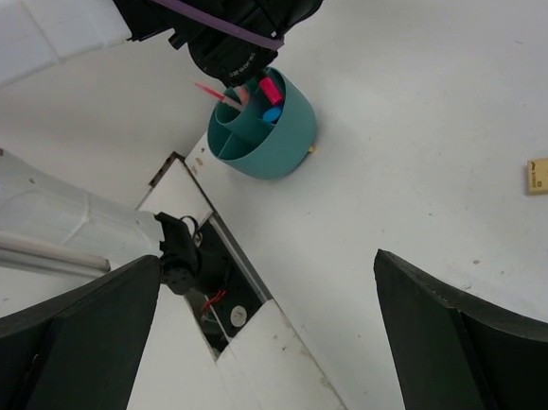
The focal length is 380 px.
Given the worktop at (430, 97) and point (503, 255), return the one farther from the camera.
The worktop at (430, 97) is further.
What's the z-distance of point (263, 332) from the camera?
Roughly 50.0 centimeters from the viewpoint.
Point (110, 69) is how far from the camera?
Its depth is about 63.7 centimeters.
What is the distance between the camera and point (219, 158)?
Roughly 52.6 centimeters.
